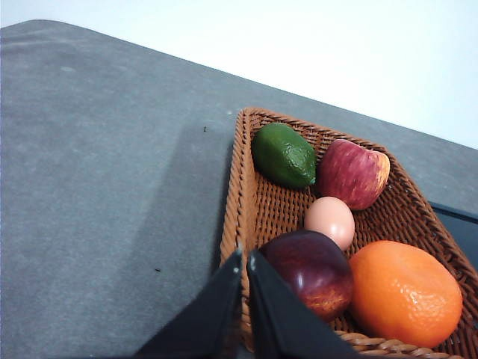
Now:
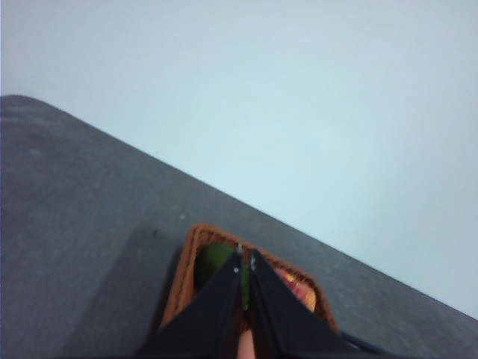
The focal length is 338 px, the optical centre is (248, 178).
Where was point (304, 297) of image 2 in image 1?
[377, 160]
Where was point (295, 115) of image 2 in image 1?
out of view
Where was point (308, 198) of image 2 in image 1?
[363, 73]
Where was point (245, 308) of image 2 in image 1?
on the gripper
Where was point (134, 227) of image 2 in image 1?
[183, 126]
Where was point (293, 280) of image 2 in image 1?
[362, 147]
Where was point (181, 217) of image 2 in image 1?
[228, 112]
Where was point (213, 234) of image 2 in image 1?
[265, 116]
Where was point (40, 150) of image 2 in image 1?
[72, 66]
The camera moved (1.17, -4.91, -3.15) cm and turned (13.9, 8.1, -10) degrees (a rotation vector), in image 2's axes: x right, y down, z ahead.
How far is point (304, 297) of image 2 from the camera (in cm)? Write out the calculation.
In image 1: (377, 160)
Lens distortion: small
With the camera's turn undone = (377, 160) rotated by (-13.9, -8.1, 10) degrees = (321, 260)
Disparity in y = 260 - 297 = -37 px
Pixels from centre = 260 - 178 = 82 px
Depth = (focal length × move down - pixels from centre × move ahead) / disparity = (338 × (-4.91) - 82 × (-3.15)) / (-37) = (-1659.58 - (-258.3)) / (-37) = -1401.28 / (-37) = 37.9 cm
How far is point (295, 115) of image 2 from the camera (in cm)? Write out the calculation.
In image 1: out of view, so can't triangulate
Estimated depth ≈ 71.3 cm
